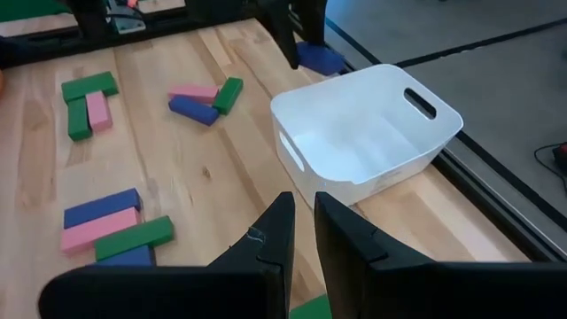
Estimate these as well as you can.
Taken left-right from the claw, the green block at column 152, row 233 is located 15 cm to the left.
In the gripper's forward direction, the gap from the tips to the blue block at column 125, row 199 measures 19 cm.
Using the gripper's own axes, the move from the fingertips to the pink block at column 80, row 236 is 22 cm to the left, 12 cm down and 15 cm forward.
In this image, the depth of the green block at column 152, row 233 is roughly 30 cm.
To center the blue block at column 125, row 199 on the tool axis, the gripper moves 19 cm to the left and 10 cm down.
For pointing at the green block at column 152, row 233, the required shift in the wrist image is down.
